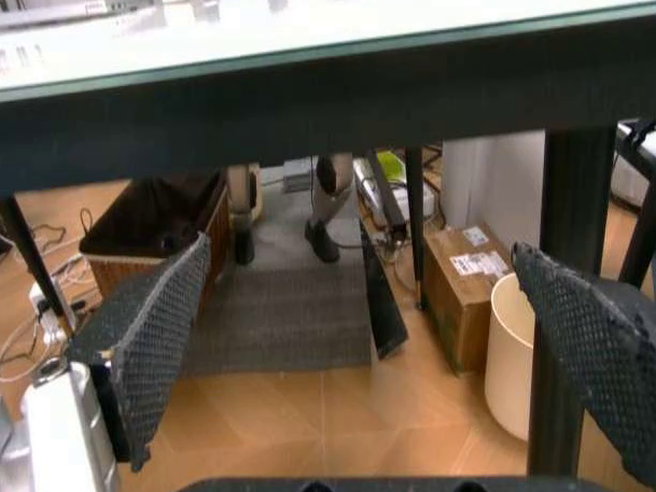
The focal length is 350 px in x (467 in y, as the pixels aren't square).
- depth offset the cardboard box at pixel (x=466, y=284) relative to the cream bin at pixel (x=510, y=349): 0.196 m
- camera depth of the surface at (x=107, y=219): 1.082 m
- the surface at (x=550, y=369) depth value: 0.324 m
